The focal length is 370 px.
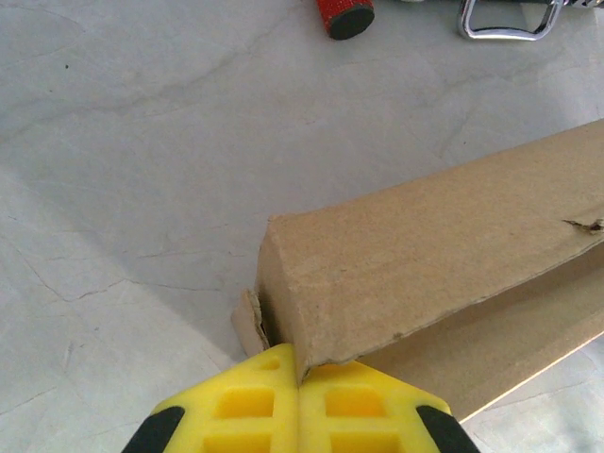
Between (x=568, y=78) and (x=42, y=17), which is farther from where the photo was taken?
(x=568, y=78)

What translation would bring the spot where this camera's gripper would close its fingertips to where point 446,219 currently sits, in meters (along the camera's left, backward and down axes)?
(-0.040, -0.008, -0.037)

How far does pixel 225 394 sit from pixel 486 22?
0.407 metres

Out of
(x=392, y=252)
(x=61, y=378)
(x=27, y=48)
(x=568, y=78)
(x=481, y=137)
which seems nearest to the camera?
(x=392, y=252)

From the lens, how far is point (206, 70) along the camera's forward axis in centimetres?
27.3

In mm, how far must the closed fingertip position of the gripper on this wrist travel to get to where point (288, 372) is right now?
18

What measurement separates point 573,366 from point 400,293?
12.58 inches

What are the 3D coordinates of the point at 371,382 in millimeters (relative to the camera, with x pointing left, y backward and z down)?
(-14, -71, 30)

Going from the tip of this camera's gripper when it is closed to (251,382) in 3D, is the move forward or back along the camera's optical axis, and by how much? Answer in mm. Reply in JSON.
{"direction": "back", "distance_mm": 21}

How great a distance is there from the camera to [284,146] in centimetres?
27.7

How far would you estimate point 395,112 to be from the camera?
305 mm

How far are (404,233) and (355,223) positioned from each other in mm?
13

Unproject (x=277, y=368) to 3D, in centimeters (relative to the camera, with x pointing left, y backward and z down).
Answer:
(0.4, -7.8, 3.0)

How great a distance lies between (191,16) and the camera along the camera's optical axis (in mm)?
278

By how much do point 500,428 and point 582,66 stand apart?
1.157 feet

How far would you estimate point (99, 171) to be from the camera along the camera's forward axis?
0.243 m

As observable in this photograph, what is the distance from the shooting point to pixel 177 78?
0.267 meters

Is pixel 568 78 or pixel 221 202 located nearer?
pixel 221 202

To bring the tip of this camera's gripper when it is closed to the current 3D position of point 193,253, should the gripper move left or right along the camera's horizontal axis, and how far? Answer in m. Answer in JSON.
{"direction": "left", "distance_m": 0.069}

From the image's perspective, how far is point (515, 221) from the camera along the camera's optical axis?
0.330 ft

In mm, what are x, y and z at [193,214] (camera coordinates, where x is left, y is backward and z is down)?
(70, -252, -9)

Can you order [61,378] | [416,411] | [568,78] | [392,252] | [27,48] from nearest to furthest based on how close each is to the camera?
[416,411]
[392,252]
[61,378]
[27,48]
[568,78]

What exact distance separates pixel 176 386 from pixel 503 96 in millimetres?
360

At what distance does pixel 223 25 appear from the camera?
0.930ft

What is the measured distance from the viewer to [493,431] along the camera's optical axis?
274mm

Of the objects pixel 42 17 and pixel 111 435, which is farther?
pixel 42 17

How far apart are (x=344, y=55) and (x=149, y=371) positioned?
27.6 cm
